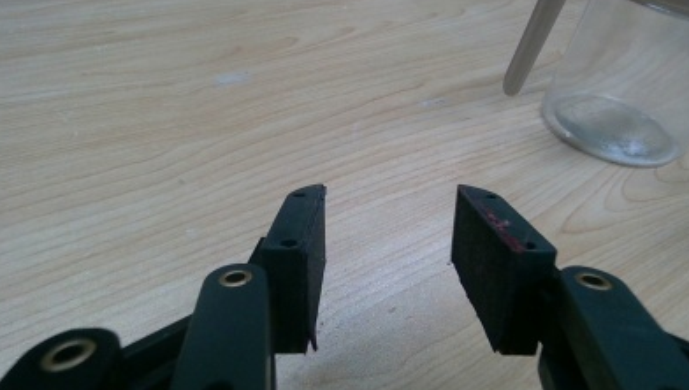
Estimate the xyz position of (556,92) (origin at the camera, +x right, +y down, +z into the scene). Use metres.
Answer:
(0.119, -0.058, 0.211)

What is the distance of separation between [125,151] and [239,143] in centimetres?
5.5

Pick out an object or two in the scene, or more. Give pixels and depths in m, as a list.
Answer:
- jar [630, 71]: 0.174 m

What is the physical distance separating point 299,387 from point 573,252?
0.404ft

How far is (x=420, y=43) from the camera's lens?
11.45 inches

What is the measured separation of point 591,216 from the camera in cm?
17.2

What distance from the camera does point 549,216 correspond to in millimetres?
171

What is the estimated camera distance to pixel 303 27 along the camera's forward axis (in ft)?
0.98

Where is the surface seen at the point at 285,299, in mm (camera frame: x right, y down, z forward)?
(-12, 21, 76)

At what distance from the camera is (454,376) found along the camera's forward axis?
121mm

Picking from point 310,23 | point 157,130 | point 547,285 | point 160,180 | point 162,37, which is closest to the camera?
point 547,285

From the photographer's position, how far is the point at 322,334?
129mm

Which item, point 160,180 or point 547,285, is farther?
point 160,180

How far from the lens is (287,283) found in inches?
2.94

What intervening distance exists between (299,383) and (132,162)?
0.433 ft

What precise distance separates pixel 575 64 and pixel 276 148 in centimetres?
16.1

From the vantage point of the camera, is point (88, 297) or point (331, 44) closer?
point (88, 297)

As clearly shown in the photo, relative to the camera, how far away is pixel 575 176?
0.629ft
